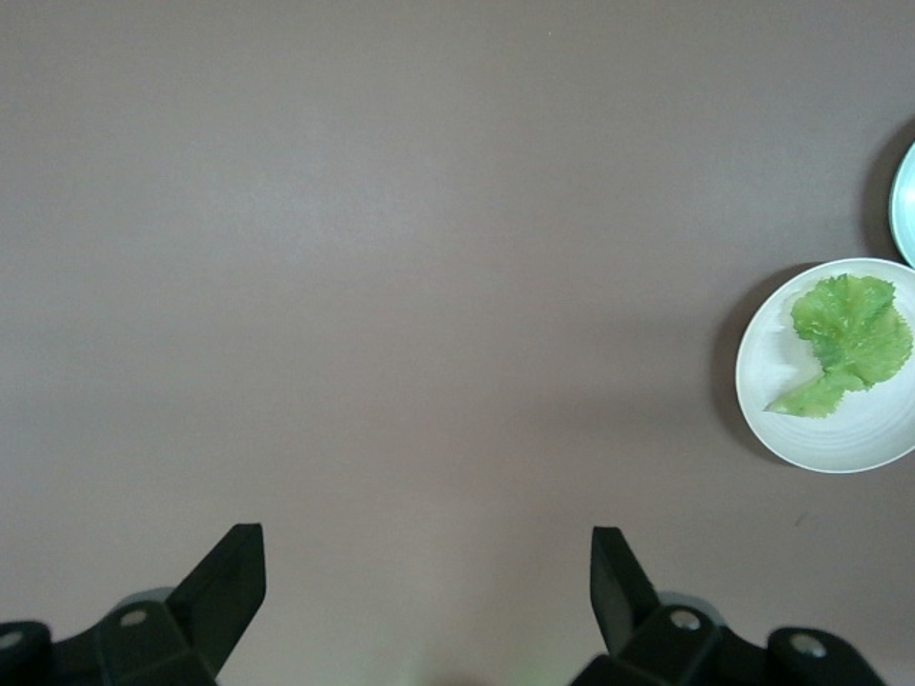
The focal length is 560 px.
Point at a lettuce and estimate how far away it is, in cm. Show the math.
Pixel: (851, 342)
Edges: (834, 412), (862, 276)
Span in the image = √((862 − 834)² + (412 − 276)²) = 139 px
Actual span ≈ 14.3 cm
Distance from the camera = focal length × actual span / span in the image = 560 × 14.3 / 139 = 57.6 cm
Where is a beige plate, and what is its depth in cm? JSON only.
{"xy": [801, 430], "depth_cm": 59.2}
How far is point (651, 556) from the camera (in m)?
0.64
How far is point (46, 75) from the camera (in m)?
0.59
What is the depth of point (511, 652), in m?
0.67
